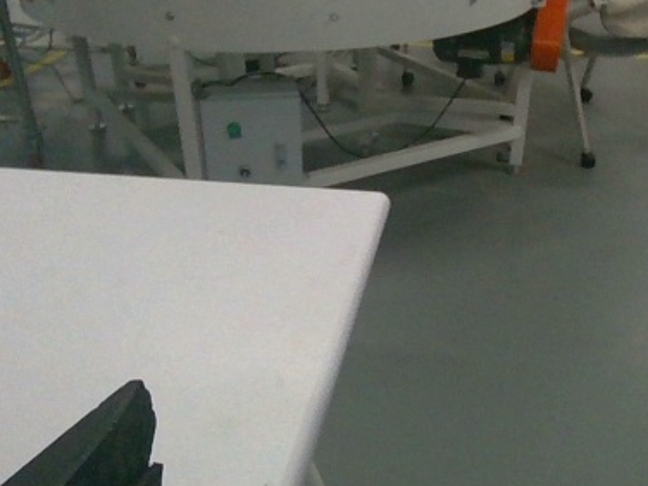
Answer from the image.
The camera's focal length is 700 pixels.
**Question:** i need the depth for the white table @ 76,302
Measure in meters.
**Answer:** I'd say 0.568 m.

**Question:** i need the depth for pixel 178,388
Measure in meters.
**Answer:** I'd say 0.475 m.

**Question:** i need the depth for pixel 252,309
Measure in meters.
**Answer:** I'd say 0.546 m.

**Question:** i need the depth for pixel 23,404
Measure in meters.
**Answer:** I'd say 0.472 m.

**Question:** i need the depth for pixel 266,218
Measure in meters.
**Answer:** I'd say 0.666 m.

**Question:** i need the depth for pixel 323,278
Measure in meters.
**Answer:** I'd say 0.575 m.

